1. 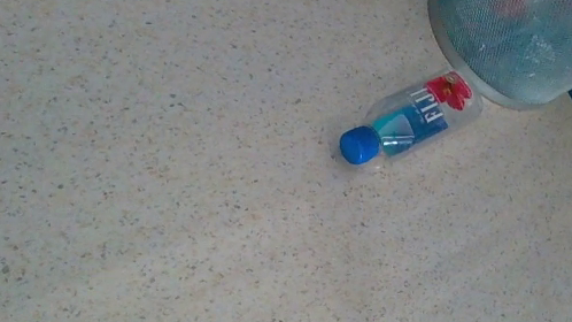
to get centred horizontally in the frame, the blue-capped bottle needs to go left.
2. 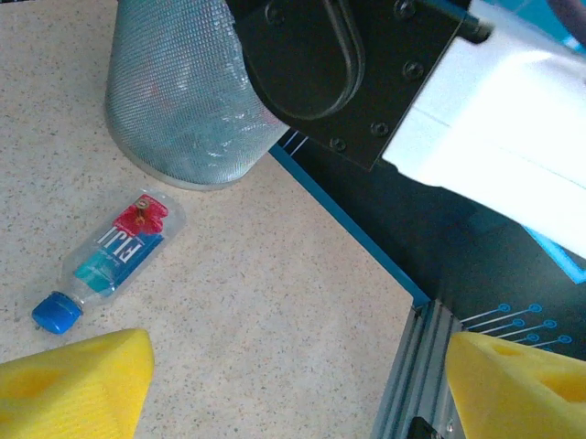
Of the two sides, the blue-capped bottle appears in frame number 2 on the left.
